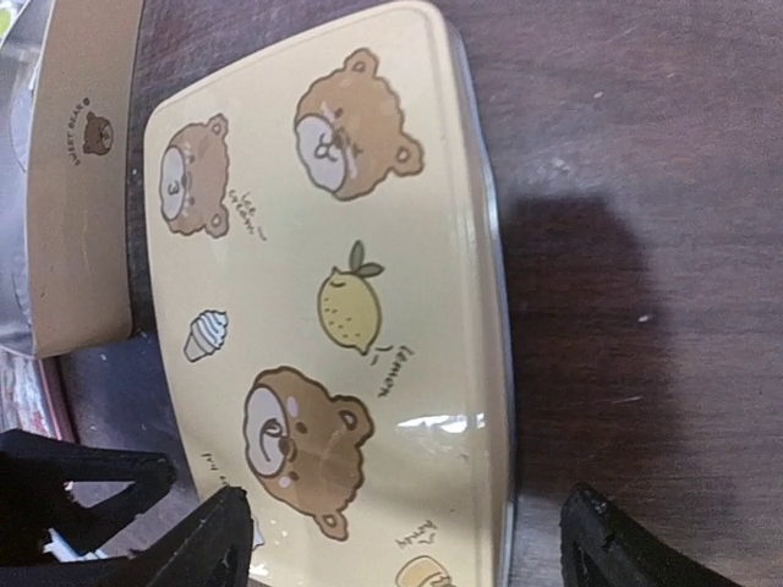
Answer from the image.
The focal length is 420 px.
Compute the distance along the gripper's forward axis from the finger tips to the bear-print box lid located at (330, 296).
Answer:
1.3 in along the approach axis.
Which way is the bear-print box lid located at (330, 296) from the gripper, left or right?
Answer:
Left!
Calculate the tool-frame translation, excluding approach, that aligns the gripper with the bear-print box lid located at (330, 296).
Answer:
The gripper should go 0.7 in to the left and 1.7 in up.
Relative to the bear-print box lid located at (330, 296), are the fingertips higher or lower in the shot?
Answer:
The fingertips are lower in the shot.
